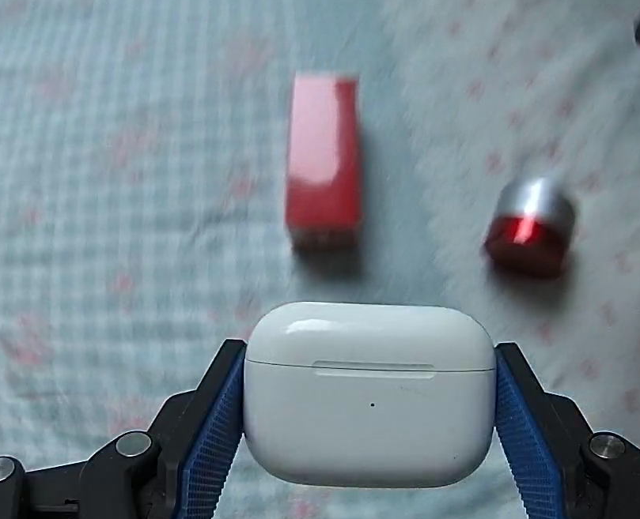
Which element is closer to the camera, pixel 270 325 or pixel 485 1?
pixel 270 325

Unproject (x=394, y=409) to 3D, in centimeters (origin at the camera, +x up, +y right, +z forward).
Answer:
(-3.1, 1.5, 9.7)

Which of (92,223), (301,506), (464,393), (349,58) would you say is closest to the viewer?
(464,393)

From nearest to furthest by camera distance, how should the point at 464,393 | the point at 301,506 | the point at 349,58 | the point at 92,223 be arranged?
1. the point at 464,393
2. the point at 301,506
3. the point at 92,223
4. the point at 349,58

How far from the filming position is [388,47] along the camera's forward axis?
346mm

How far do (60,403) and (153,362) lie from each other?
7.5 centimetres

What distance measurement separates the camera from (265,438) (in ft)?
0.33

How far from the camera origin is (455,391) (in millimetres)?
97

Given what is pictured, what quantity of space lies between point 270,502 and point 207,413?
7.90 inches

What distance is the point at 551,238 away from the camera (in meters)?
0.25

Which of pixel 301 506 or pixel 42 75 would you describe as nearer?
pixel 301 506

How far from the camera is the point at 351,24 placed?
354 millimetres

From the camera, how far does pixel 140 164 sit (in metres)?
0.32

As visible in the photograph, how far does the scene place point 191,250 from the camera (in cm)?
30.4

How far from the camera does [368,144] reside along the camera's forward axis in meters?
0.32

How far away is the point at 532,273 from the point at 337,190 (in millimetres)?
130

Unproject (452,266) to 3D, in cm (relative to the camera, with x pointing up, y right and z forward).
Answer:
(-0.5, 8.2, 29.6)

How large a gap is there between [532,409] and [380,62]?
1.029ft

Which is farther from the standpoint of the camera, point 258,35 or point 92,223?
point 258,35

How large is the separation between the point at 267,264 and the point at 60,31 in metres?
0.31

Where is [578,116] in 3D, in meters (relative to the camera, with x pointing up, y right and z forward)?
(0.107, 0.193, 0.319)

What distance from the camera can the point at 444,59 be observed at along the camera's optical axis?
0.34 m
